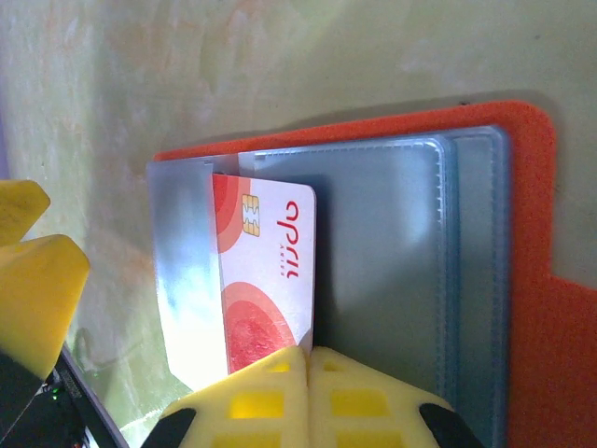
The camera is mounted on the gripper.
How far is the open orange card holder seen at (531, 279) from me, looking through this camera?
~2.5 inches
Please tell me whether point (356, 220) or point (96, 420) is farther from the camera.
point (96, 420)
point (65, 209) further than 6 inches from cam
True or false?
true
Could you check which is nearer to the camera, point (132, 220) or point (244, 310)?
point (244, 310)
